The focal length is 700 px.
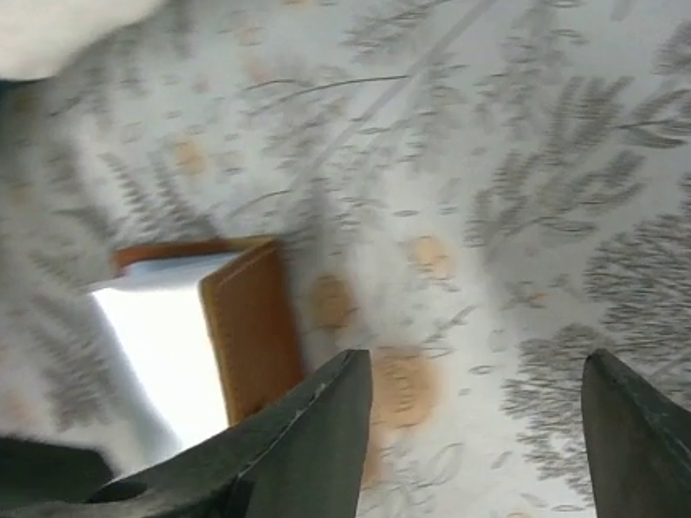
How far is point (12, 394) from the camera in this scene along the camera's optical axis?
1.260ft

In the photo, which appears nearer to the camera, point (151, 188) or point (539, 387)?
point (539, 387)

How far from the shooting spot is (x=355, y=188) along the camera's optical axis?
0.24 m

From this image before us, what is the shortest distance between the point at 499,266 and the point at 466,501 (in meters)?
0.09

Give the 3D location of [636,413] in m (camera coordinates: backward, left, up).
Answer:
(-0.096, -0.042, -0.023)

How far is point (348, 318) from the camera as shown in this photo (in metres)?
0.25

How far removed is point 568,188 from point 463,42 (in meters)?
0.05

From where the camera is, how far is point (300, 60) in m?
0.24

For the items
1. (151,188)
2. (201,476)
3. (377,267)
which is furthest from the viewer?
(151,188)

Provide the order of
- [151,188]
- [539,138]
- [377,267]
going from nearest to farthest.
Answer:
[539,138] < [377,267] < [151,188]

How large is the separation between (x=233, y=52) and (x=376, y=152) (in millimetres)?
67

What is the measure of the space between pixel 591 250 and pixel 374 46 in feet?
0.31

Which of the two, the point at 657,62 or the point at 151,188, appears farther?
the point at 151,188

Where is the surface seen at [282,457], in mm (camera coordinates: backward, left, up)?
(-90, 8, -25)

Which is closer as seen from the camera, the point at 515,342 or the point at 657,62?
the point at 657,62

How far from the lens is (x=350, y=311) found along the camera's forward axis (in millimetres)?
253

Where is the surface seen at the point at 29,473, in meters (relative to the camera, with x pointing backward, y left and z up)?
(-0.263, 0.107, -0.075)

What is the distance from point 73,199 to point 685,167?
0.831 feet

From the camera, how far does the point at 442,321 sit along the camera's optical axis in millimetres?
232

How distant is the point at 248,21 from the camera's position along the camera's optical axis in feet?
0.84

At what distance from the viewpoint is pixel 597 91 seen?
18.9 cm

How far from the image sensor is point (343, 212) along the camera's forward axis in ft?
0.81

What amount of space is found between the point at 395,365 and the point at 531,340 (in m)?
0.05
